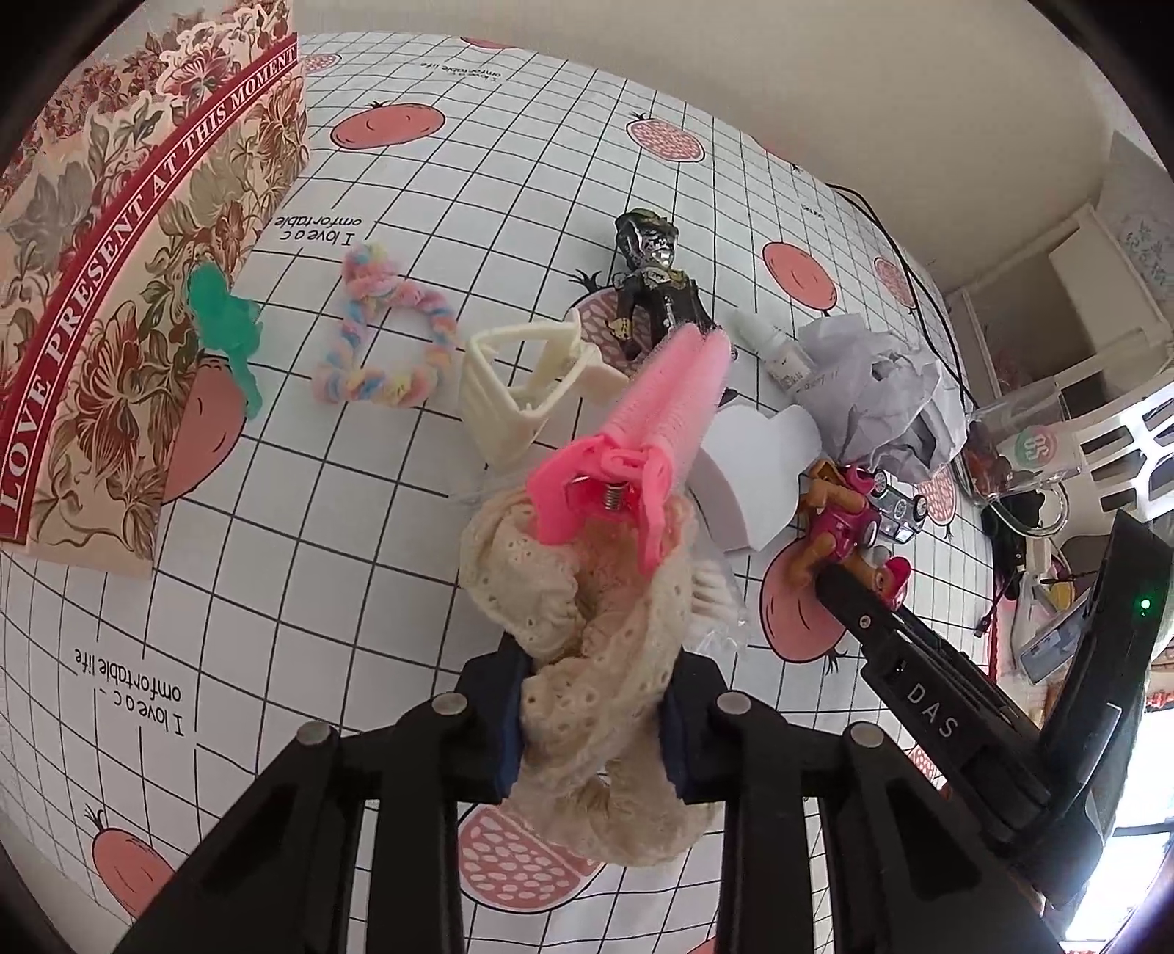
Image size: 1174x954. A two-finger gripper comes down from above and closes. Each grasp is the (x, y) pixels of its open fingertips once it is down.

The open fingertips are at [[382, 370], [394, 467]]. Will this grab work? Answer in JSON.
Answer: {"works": true}

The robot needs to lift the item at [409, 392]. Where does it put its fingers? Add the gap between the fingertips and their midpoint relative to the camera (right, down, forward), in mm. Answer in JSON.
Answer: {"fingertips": [[392, 346], [401, 487]], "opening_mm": 55, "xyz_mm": [-66, -32, 146]}

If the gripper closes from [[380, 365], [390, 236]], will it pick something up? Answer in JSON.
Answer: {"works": true}

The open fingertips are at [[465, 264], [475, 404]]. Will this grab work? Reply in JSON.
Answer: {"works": false, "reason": "slips"}

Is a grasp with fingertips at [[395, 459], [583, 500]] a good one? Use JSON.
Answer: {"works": false, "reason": "slips"}

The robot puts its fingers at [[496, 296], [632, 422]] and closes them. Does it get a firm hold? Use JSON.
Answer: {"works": false, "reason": "blocked"}

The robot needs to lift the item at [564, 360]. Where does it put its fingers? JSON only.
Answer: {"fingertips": [[431, 387], [591, 420]]}

